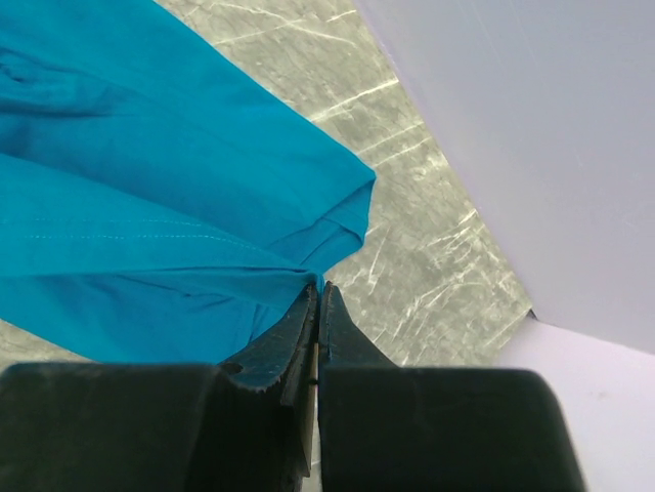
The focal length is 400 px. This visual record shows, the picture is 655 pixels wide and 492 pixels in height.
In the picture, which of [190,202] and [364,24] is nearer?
[190,202]

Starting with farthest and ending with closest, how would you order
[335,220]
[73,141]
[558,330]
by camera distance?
[558,330] → [335,220] → [73,141]

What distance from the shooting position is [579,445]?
393 millimetres

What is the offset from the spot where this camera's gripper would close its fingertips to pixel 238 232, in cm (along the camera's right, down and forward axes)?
(-6.8, -2.7, 15.8)

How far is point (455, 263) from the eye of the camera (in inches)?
16.88

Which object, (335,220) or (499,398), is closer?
(499,398)

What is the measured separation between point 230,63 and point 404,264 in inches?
9.21

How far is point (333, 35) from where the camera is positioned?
33.2 cm

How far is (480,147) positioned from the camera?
367 mm

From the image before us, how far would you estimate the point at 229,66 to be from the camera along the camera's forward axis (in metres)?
0.289

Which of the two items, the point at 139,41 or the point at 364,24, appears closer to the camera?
the point at 139,41

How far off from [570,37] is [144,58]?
0.888ft

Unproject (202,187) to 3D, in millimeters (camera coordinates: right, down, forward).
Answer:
(-96, -41, 291)

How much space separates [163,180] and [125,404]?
273 mm

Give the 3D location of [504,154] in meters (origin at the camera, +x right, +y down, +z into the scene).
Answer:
(0.149, -0.079, 0.354)

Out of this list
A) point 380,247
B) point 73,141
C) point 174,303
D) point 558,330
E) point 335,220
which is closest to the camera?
point 73,141

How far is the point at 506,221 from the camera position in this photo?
0.420 metres

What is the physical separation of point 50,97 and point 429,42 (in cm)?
27.0

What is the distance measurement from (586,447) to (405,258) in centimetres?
25.4

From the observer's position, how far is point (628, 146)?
0.877ft

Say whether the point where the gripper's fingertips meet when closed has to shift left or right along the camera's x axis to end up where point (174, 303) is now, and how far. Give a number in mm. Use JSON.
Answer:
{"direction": "left", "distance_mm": 108}

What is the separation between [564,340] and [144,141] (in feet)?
1.620

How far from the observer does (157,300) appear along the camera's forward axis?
10.91 inches

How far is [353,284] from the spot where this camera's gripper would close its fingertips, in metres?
0.222

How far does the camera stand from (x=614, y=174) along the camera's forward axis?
0.291 meters

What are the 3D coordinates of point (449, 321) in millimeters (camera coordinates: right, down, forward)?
(124, 83, 434)

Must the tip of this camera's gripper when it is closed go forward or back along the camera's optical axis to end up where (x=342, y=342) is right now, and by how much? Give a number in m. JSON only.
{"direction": "back", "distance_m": 0.059}
